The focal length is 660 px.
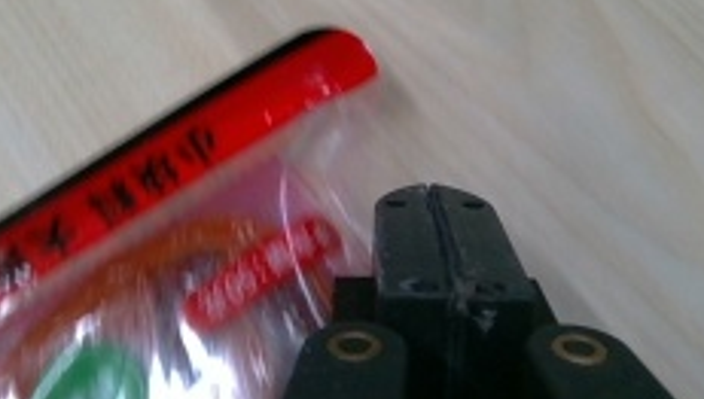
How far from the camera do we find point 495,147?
13.5 cm

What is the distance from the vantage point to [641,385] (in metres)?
0.064

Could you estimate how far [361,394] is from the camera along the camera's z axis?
0.063 m

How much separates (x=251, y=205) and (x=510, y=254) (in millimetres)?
43

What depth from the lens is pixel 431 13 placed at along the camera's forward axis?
0.474ft

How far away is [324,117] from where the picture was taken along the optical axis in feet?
0.450

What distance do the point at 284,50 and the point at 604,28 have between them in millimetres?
70

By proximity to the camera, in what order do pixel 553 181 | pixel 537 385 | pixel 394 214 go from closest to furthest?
pixel 537 385 → pixel 394 214 → pixel 553 181

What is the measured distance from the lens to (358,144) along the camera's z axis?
13.5cm

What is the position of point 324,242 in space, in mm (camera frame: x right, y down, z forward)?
(-4, 7, 103)

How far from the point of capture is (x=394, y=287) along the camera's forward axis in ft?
0.253

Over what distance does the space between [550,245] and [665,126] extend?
3.6cm

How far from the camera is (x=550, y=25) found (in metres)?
0.143

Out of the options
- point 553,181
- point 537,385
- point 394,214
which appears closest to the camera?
point 537,385

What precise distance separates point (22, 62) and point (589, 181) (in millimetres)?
121

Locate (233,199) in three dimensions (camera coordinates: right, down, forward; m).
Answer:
(-0.019, 0.000, 0.107)

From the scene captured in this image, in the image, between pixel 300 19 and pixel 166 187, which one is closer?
pixel 166 187

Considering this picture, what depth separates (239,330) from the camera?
0.314 feet

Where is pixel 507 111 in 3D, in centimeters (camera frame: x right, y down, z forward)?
(3.2, -1.8, 13.7)

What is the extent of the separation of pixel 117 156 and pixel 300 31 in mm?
47

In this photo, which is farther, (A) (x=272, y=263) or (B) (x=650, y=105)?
(B) (x=650, y=105)

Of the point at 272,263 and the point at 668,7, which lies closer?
the point at 272,263
